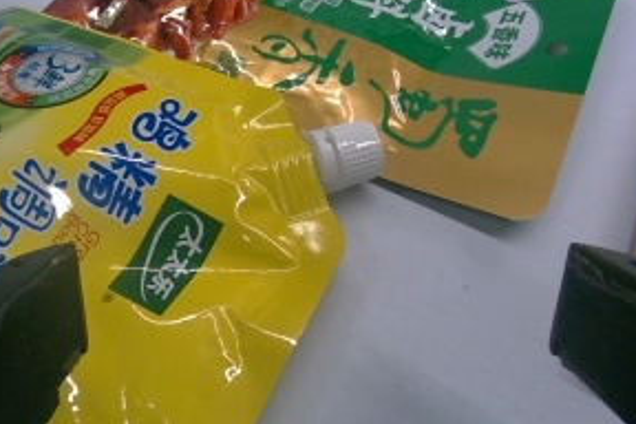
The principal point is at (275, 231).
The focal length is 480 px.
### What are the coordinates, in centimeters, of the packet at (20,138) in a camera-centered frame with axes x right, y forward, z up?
(-8.0, 15.0, 2.9)

